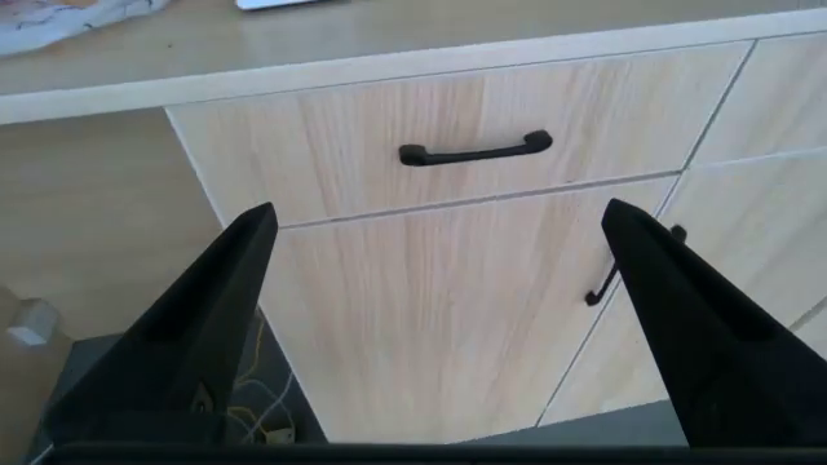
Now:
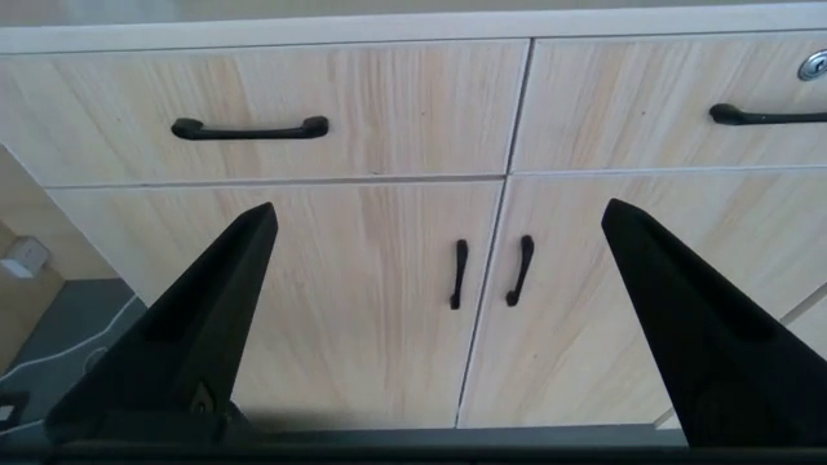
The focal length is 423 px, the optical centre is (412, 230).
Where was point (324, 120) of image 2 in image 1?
[546, 134]
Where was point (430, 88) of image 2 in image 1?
[648, 93]
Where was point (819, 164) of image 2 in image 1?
out of view
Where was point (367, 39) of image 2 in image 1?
[618, 53]
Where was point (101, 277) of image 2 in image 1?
[113, 334]
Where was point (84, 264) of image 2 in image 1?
[95, 323]
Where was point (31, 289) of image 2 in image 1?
[40, 361]
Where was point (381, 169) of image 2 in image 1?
[571, 173]
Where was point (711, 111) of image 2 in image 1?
out of view
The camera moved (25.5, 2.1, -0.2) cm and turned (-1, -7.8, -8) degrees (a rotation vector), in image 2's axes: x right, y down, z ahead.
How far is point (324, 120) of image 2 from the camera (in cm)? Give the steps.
Same point in image 1: (546, 134)
Lens distortion: small
Without the rotation = (546, 134) rotated by (1, 7.8, 8) degrees = (627, 145)
Parallax in x = 627 - 324 = 303 px
Pixels from centre = 627 - 412 = 215 px
Depth = (focal length * move right - pixels from centre * move ahead) / parallax = (423 * 25.5 - 215 * (-0.2)) / 303 = (10786.5 - (-43)) / 303 = 10829.5 / 303 = 35.7 cm
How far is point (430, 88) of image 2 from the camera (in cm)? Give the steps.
Same point in image 1: (648, 93)
Lens distortion: small
Without the rotation = (648, 93) rotated by (1, 7.8, 8) degrees = (752, 113)
Parallax in x = 752 - 430 = 322 px
Pixels from centre = 752 - 412 = 340 px
Depth = (focal length * move right - pixels from centre * move ahead) / parallax = (423 * 25.5 - 340 * (-0.2)) / 322 = (10786.5 - (-68)) / 322 = 10854.5 / 322 = 33.7 cm
